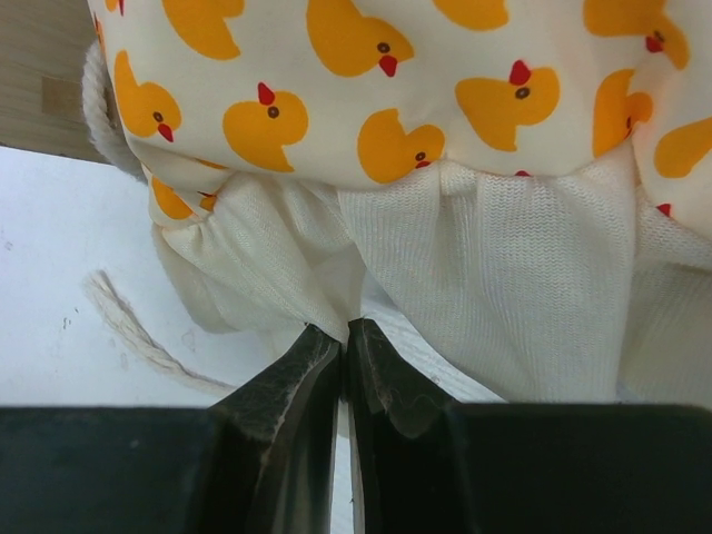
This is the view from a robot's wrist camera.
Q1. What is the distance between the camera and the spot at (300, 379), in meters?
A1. 0.09 meters.

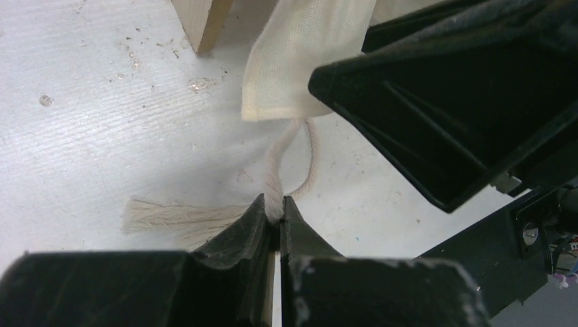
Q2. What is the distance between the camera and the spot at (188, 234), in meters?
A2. 0.23 meters.

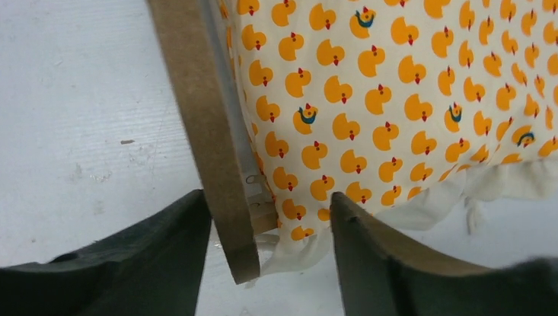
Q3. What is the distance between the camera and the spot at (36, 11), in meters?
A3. 0.30 meters.

